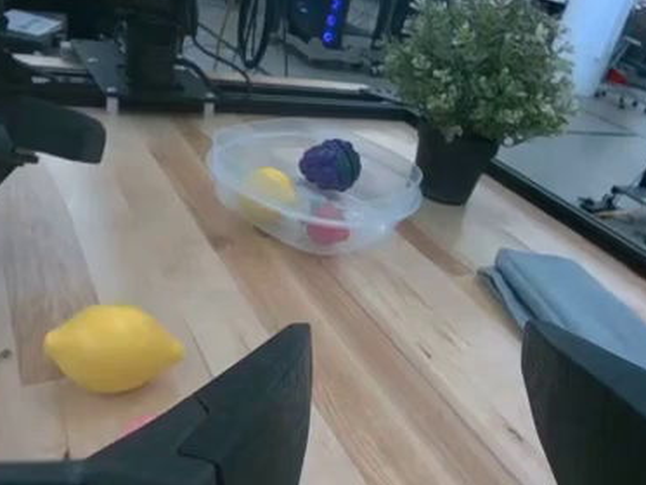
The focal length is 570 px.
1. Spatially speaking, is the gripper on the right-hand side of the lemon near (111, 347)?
yes
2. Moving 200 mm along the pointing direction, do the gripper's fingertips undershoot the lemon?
no
